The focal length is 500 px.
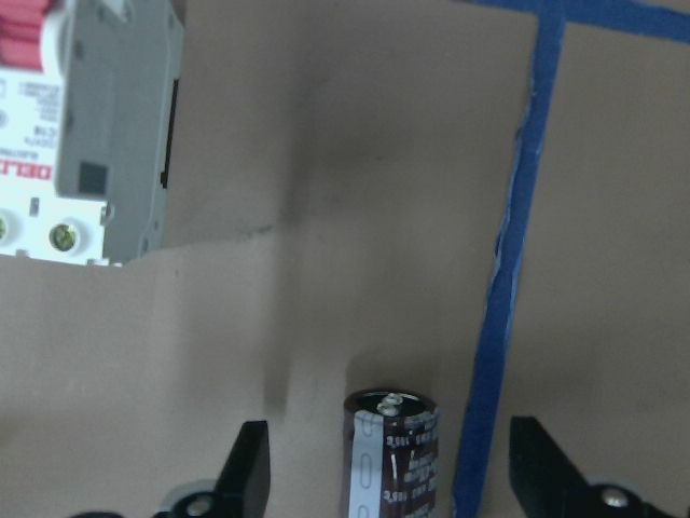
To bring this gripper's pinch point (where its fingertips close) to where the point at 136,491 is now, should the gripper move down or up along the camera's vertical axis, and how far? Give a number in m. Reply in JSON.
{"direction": "down", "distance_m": 0.022}

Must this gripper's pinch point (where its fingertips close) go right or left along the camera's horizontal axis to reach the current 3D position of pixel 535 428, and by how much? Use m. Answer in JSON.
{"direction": "right", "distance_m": 0.041}

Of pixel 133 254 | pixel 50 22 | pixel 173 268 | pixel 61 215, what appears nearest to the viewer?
pixel 50 22

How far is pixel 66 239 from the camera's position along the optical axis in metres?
0.12

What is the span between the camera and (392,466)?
144 millimetres

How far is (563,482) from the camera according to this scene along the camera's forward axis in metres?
0.12

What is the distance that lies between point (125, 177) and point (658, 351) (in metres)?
0.18

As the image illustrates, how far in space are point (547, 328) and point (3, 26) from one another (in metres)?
0.17

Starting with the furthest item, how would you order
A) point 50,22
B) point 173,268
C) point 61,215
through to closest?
1. point 173,268
2. point 61,215
3. point 50,22

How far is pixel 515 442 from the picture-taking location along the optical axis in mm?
149

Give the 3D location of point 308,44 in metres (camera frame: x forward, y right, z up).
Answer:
(0.163, -0.013, 0.070)

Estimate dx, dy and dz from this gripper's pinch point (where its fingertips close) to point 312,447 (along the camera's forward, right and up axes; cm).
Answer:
(1.3, -2.5, -0.7)

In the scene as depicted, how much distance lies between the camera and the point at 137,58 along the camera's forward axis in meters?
0.13

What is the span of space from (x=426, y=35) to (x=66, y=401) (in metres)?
0.17

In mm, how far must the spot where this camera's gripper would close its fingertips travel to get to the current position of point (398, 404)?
13

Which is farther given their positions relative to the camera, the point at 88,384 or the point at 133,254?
the point at 88,384

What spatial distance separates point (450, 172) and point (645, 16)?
3.28 inches

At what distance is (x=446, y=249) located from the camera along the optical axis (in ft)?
0.56

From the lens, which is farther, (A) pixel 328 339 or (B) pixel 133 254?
(A) pixel 328 339

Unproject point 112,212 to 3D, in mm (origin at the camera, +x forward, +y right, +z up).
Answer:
(128, -61, 12)

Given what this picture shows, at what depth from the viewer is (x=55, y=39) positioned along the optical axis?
9.6 cm

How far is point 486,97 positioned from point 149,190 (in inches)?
4.41

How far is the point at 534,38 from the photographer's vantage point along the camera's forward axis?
6.51 inches

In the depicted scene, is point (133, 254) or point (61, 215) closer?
point (61, 215)

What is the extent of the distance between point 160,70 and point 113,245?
0.05m

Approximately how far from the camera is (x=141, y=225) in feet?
0.48

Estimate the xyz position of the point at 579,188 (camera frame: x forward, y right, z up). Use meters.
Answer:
(0.169, 0.078, 0.024)
